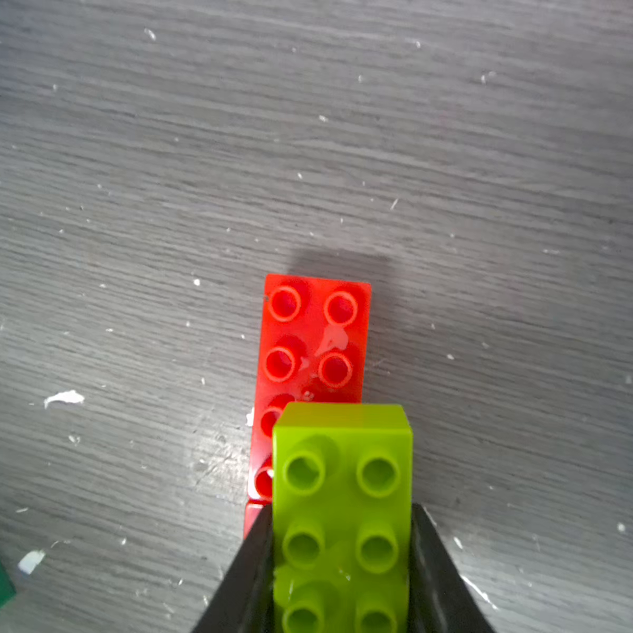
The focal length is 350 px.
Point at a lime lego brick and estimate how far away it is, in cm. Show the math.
Position in the image: (343, 447)
Endpoints: (274, 517), (410, 517)
Size in the image = 410 - 274 = 136 px
Real size ~ 2.8 cm
Distance = focal length * real size / size in the image = 350 * 2.8 / 136 = 7.2 cm
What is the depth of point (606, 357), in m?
0.112
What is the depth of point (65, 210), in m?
0.130
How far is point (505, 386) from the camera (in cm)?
11.5
